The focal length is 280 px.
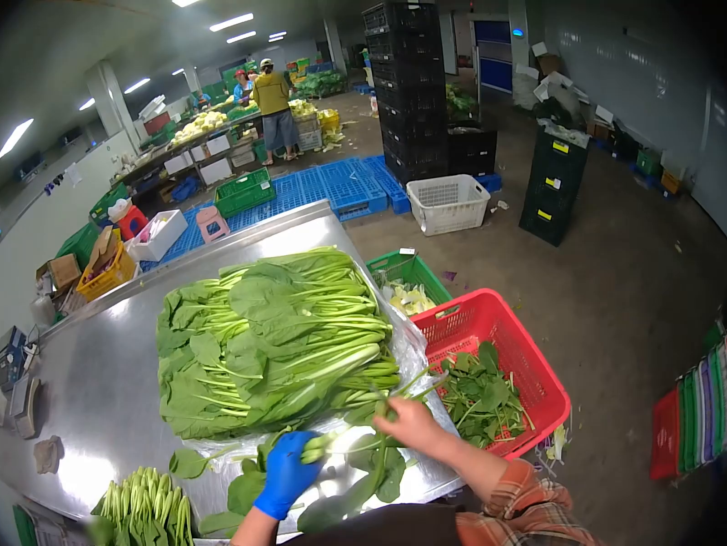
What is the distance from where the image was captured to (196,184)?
3.72m

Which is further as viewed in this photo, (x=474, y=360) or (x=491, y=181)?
(x=491, y=181)

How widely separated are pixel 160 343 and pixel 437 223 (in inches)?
75.73

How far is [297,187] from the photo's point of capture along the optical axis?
269.2 cm

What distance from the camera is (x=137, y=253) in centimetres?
210.8

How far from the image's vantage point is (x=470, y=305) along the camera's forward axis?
1.05 m

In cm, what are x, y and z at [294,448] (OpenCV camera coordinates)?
(-9.2, 24.4, 32.4)

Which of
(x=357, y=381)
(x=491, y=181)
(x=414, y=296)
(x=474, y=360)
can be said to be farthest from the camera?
(x=491, y=181)

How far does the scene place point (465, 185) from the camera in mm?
2269

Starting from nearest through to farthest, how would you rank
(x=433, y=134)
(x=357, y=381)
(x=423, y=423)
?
(x=423, y=423) < (x=357, y=381) < (x=433, y=134)

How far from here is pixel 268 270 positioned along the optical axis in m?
0.63

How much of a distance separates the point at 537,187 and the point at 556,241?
1.927ft

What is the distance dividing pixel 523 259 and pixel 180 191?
464.1 centimetres

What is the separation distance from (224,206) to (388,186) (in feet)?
5.28

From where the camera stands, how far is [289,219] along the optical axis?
1.15m

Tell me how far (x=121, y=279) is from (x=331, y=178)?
223.1cm

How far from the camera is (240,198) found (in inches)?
97.06

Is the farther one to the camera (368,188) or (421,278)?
(368,188)

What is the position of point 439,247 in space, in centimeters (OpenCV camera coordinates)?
(57.6, -19.0, 206.9)

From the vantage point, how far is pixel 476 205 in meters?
2.02

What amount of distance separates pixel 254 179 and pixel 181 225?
37.13 inches

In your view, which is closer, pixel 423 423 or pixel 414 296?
pixel 423 423

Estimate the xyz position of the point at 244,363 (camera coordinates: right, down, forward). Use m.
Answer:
(-0.240, 0.184, 0.511)
